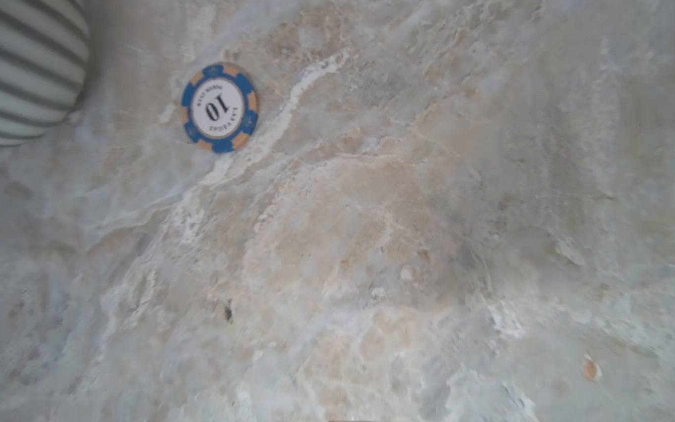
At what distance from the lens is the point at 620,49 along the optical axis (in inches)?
5.77

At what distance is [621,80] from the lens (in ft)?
0.475

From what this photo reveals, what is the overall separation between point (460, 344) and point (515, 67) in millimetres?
123

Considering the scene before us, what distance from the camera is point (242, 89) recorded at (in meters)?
0.183

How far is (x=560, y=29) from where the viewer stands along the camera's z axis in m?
0.154

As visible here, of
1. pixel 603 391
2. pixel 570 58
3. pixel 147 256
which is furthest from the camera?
pixel 147 256

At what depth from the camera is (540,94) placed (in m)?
0.152

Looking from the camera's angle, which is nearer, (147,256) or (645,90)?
(645,90)

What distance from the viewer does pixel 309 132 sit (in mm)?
176

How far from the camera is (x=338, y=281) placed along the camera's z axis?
0.539ft

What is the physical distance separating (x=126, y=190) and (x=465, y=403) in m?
0.203

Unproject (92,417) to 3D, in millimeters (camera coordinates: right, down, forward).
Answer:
(-135, 107, 187)

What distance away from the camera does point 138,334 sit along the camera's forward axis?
0.610ft

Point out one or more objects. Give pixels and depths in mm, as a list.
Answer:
- poker chip (220, 108): 185 mm

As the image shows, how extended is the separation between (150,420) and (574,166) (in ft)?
0.804

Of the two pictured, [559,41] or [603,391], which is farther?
[559,41]

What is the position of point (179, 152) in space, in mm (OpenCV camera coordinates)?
(-80, -26, 191)

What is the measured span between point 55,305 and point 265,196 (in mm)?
133
